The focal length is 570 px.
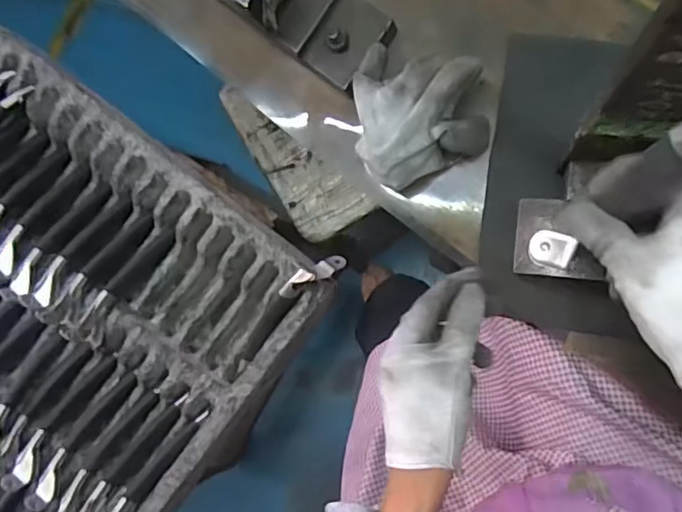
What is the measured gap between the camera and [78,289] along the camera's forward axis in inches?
29.45

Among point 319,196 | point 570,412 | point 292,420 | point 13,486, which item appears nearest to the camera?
point 570,412

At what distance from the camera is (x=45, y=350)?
2.589 feet

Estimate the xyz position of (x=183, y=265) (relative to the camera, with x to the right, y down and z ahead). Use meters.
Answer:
(-0.191, 0.015, 0.769)

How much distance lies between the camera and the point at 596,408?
41.3 cm

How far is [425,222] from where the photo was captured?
0.426m

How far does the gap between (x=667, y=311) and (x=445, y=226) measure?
199 mm

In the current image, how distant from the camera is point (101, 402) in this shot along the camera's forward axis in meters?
0.762

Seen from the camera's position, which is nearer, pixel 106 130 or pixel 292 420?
pixel 106 130

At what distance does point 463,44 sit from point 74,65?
4.026 feet

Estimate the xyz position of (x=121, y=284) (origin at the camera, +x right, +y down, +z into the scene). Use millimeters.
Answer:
(-266, 40, 775)

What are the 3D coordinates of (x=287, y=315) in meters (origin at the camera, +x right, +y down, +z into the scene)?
(-0.057, 0.072, 0.681)

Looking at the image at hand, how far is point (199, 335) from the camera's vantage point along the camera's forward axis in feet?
2.539

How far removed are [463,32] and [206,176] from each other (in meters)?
0.488

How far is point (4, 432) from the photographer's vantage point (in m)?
0.734

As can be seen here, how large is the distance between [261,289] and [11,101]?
1.245ft

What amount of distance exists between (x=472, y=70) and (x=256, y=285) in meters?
0.419

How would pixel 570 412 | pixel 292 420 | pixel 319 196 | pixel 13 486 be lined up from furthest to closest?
pixel 292 420 → pixel 319 196 → pixel 13 486 → pixel 570 412

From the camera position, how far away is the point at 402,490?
32.8cm

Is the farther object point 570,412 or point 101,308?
point 101,308

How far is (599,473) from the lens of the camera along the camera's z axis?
0.391m

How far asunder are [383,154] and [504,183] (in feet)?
0.328

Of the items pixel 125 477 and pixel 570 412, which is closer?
pixel 570 412
